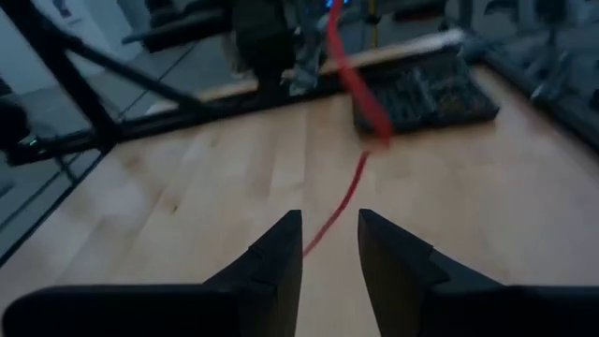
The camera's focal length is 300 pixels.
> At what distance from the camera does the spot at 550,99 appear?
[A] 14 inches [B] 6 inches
[A]
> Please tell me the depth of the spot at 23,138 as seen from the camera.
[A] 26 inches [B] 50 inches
[A]
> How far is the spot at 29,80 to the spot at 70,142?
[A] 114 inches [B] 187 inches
[B]
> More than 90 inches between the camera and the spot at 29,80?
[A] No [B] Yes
[B]
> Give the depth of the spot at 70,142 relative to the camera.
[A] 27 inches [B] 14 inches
[A]
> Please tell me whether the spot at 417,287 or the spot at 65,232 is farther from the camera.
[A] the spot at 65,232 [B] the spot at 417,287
[A]
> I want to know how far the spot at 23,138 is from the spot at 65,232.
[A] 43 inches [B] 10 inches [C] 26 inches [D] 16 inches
[D]
